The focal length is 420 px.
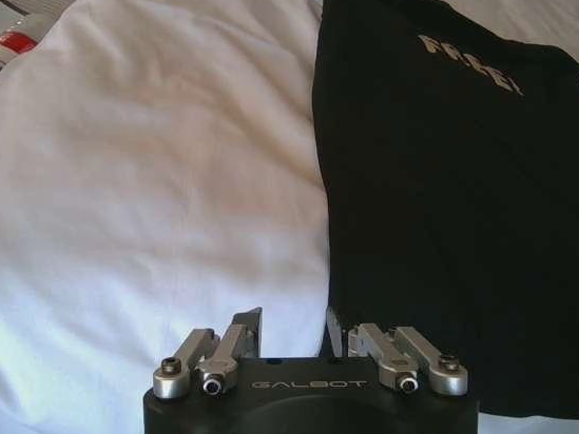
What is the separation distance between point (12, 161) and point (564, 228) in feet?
1.426

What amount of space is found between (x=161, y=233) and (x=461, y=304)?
200 mm

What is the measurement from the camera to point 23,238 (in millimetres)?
212

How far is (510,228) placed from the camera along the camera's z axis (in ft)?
1.152

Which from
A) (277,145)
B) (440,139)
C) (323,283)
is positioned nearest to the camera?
(323,283)

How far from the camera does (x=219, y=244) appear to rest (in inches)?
9.50

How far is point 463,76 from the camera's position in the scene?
1.688 feet

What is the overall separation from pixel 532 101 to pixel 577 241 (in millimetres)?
283

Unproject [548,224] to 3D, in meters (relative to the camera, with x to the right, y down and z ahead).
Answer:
(0.229, 0.007, 0.374)

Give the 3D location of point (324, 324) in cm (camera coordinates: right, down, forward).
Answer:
(2.1, 6.7, 25.4)

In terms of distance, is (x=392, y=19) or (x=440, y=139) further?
(x=392, y=19)

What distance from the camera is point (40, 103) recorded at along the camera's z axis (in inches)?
10.21

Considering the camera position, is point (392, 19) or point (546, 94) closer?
point (392, 19)

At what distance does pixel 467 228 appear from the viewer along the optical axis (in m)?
0.331

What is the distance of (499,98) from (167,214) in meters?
0.459

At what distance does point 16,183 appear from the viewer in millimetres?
222

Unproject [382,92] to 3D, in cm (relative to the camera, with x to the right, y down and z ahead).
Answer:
(9.0, -12.1, 40.9)

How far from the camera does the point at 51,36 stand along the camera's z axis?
32.2cm

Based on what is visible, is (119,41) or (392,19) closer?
(119,41)

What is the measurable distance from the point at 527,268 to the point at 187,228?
0.267 m

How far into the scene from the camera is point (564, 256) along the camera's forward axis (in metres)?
0.355

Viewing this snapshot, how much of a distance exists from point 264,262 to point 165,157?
9.1cm

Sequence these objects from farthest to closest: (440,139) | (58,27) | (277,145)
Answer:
(440,139) → (58,27) → (277,145)
